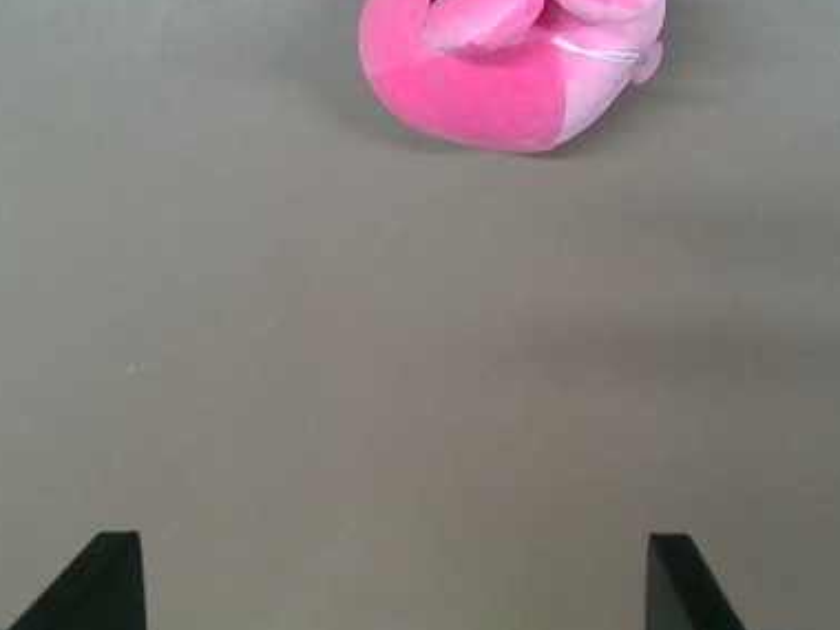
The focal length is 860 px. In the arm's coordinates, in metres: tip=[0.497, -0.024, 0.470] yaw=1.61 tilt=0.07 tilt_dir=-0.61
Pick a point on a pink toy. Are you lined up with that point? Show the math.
Pink toy: pixel (516, 18)
Going straight down, the gripper lands at: (464, 258)
Error right in the image ≈ 0.032 m
Error up in the image ≈ 0.140 m
Image right, in the arm's axes = (cos(yaw), sin(yaw)) = (cos(1.61), sin(1.61)) = (-0.039, 0.999)
Image up, in the arm's axes = (-sin(yaw), cos(yaw)) = (-0.999, -0.039)
Move = error right * image right + error up * image up = 0.032 * (-0.039, 0.999) + 0.140 * (-0.999, -0.039) = (-0.141, 0.027) m
New position = tip + move = (0.497, -0.024) + (-0.141, 0.027) = (0.356, 0.003) m
Length of the move = sqrt((-0.141)^2 + 0.027^2) = 0.144 m
Lined up (within 0.02 m)? 0.144 >= 0.02, so no
